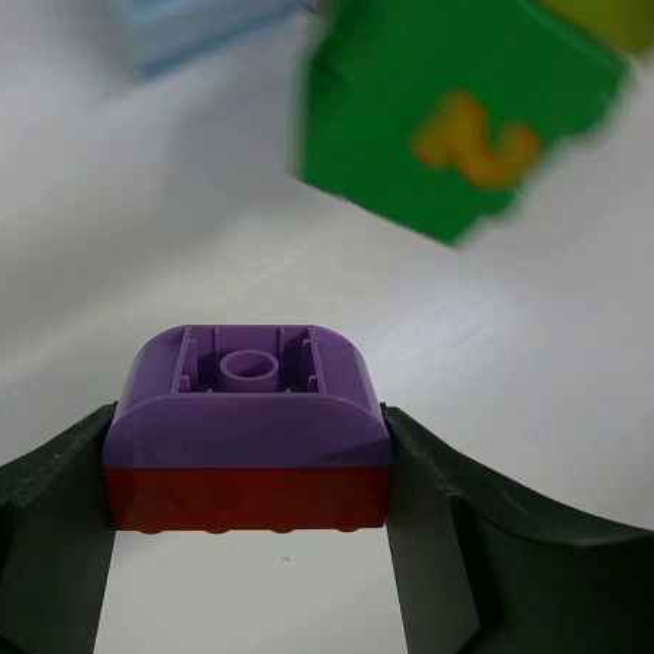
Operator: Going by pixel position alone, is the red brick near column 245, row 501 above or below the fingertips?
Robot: below
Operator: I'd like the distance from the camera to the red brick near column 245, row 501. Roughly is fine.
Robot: ~12 cm
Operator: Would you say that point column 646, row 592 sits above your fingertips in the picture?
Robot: no
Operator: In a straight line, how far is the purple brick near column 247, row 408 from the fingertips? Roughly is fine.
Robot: ~3 cm
